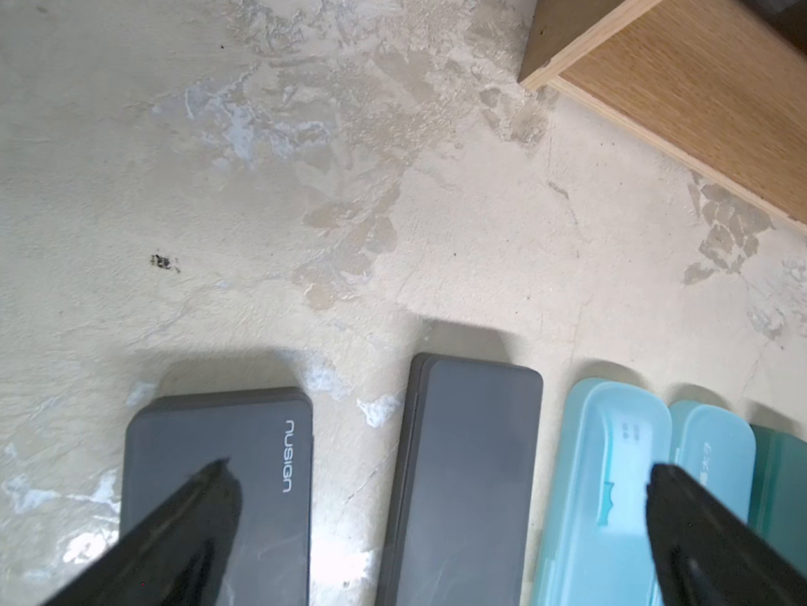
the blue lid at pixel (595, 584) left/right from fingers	Right: 8.4 cm.
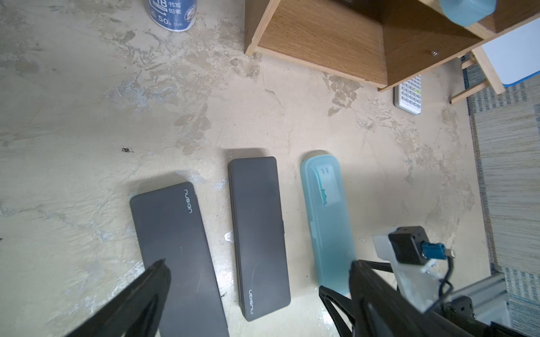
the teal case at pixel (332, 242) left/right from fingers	Right: 11.5 cm.
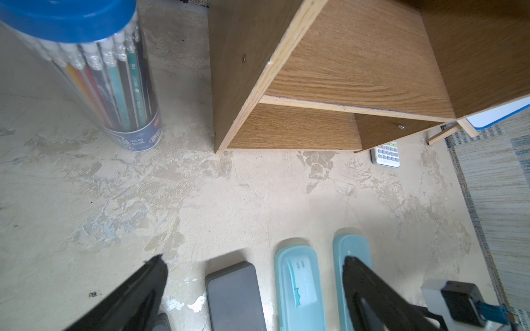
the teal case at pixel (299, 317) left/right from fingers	Right: 6.2 cm.
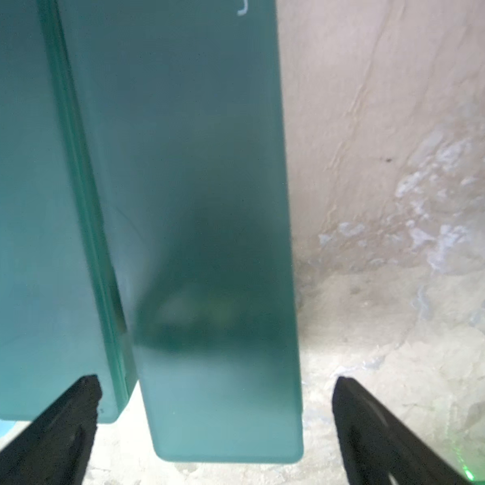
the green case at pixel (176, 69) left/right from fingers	Left: 1.4 cm.
